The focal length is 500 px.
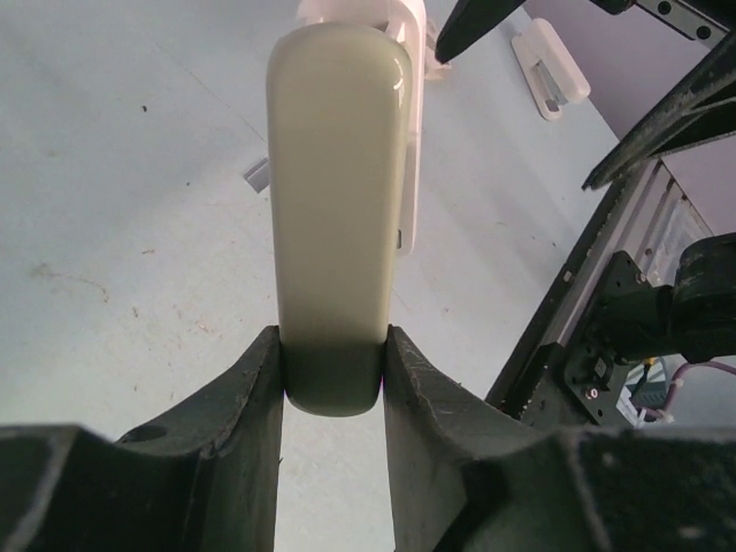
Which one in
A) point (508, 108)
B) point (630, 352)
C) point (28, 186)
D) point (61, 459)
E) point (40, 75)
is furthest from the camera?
point (508, 108)

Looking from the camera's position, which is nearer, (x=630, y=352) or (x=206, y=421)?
(x=206, y=421)

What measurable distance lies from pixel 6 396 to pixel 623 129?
2.425 ft

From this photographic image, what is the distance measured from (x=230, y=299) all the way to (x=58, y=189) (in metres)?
0.12

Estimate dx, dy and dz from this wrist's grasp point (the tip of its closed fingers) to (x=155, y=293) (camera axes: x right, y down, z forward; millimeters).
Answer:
(-113, -8, 132)

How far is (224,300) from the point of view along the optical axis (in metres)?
0.30

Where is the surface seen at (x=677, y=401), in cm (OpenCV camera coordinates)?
(32.8, 13.4, 53.9)

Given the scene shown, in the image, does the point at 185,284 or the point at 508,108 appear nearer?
the point at 185,284

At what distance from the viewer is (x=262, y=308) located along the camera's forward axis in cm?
31.5

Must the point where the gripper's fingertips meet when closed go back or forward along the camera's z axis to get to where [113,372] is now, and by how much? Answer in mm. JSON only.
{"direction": "forward", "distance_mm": 108}

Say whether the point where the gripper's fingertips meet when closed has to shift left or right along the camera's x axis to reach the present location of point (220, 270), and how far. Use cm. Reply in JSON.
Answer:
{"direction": "left", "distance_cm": 8.3}

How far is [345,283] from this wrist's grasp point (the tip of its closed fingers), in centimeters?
4.0

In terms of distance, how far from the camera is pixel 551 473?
0.133ft

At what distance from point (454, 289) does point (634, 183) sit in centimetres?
36.2

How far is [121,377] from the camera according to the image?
258mm

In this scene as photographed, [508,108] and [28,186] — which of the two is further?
[508,108]

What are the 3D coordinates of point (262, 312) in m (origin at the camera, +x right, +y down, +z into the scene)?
(-0.068, 0.023, 0.314)

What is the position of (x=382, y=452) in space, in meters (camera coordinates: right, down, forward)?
(0.009, 0.119, 0.333)

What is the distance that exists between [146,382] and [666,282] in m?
0.58

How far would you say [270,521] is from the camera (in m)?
0.11

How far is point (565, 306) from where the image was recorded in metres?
0.49

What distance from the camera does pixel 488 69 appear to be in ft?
1.74

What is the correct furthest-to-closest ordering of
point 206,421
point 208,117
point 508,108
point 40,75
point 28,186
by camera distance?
point 508,108, point 208,117, point 40,75, point 28,186, point 206,421

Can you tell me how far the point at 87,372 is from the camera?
0.25 m

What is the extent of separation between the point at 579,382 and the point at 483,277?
12.8 centimetres

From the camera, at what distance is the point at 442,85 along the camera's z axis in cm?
48.0

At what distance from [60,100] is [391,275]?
27.2 cm
